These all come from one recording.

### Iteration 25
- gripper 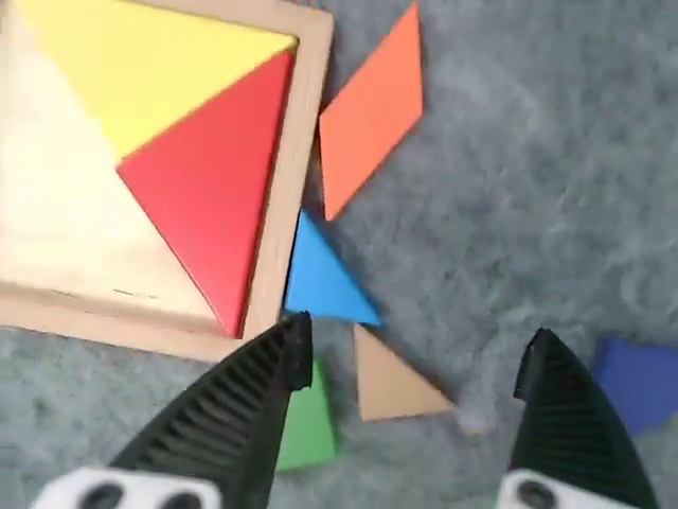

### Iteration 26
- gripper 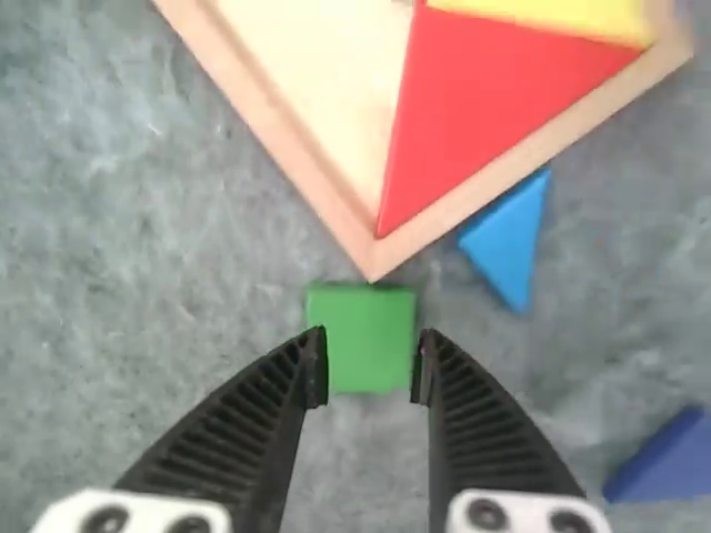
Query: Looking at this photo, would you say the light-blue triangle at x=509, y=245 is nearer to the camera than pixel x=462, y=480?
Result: No.
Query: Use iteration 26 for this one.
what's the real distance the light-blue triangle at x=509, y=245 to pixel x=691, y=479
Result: Approximately 4.6 in.
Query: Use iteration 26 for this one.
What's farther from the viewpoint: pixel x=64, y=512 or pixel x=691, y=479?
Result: Pixel x=691, y=479.
